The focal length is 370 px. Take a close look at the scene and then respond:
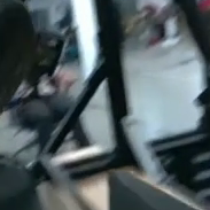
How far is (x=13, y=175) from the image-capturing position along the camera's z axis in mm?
392

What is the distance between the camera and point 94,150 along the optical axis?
0.96 meters

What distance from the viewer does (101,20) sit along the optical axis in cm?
80.2

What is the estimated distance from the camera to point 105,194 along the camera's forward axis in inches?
29.96

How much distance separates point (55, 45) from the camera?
0.45 m

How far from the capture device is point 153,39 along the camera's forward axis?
5111 mm

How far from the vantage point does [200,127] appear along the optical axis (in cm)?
100.7

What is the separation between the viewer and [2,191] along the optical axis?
34.7cm

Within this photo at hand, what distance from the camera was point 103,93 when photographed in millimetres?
833
